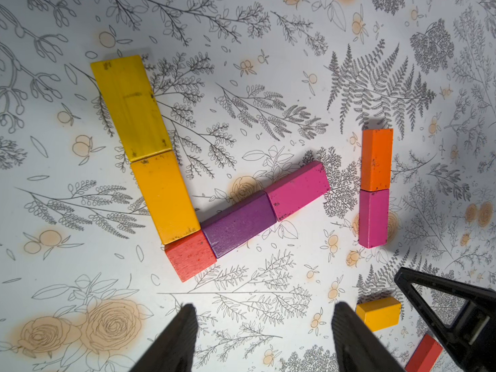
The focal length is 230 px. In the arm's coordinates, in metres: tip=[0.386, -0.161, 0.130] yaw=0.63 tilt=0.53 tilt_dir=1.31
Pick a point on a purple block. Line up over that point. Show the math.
Purple block: at (239, 224)
Going straight down, the gripper lands at: (212, 235)
Error right in the image ≈ 0.022 m
Error up in the image ≈ 0.006 m
Image right, in the arm's axes = (cos(yaw), sin(yaw)) = (cos(0.63), sin(0.63)) = (0.808, 0.589)
Image up, in the arm's axes = (-sin(yaw), cos(yaw)) = (-0.589, 0.808)
Move = error right × image right + error up × image up = 0.022 × (0.808, 0.589) + 0.006 × (-0.589, 0.808) = (0.014, 0.018) m
Target = tip + move = (0.386, -0.161) + (0.014, 0.018) = (0.400, -0.143) m
Length of the move = √(0.014² + 0.018²) = 0.023 m
Lined up to begin with (within 0.02 m)? 0.023 ≥ 0.02, so no
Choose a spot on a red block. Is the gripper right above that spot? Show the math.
Red block: at (190, 255)
Going straight down, the gripper lands at: (212, 235)
Error right in the image ≈ -0.017 m
Error up in the image ≈ -0.012 m
Image right, in the arm's axes = (cos(yaw), sin(yaw)) = (cos(0.63), sin(0.63)) = (0.808, 0.589)
Image up, in the arm's axes = (-sin(yaw), cos(yaw)) = (-0.589, 0.808)
Move = error right × image right + error up × image up = -0.017 × (0.808, 0.589) + (-0.012) × (-0.589, 0.808) = (-0.007, -0.020) m
Target = tip + move = (0.386, -0.161) + (-0.007, -0.020) = (0.379, -0.181) m
Length of the move = √((-0.007)² + (-0.020)²) = 0.021 m
Lined up (within 0.02 m)? 0.021 ≥ 0.02, so no
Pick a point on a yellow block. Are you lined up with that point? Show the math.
Yellow block: at (132, 107)
Going straight down, the gripper lands at: (212, 235)
Error right in the image ≈ -0.050 m
Error up in the image ≈ 0.090 m
Image right, in the arm's axes = (cos(yaw), sin(yaw)) = (cos(0.63), sin(0.63)) = (0.808, 0.589)
Image up, in the arm's axes = (-sin(yaw), cos(yaw)) = (-0.589, 0.808)
Move = error right × image right + error up × image up = -0.050 × (0.808, 0.589) + 0.090 × (-0.589, 0.808) = (-0.093, 0.043) m
Target = tip + move = (0.386, -0.161) + (-0.093, 0.043) = (0.293, -0.118) m
Length of the move = √((-0.093)² + 0.043²) = 0.102 m
Lined up (within 0.02 m)? 0.102 ≥ 0.02, so no
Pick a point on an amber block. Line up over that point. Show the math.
Amber block: at (165, 197)
Going straight down, the gripper lands at: (212, 235)
Error right in the image ≈ -0.034 m
Error up in the image ≈ 0.032 m
Image right, in the arm's axes = (cos(yaw), sin(yaw)) = (cos(0.63), sin(0.63)) = (0.808, 0.589)
Image up, in the arm's axes = (-sin(yaw), cos(yaw)) = (-0.589, 0.808)
Move = error right × image right + error up × image up = -0.034 × (0.808, 0.589) + 0.032 × (-0.589, 0.808) = (-0.046, 0.006) m
Target = tip + move = (0.386, -0.161) + (-0.046, 0.006) = (0.340, -0.155) m
Length of the move = √((-0.046)² + 0.006²) = 0.046 m
Lined up to begin with (within 0.02 m)? 0.046 ≥ 0.02, so no
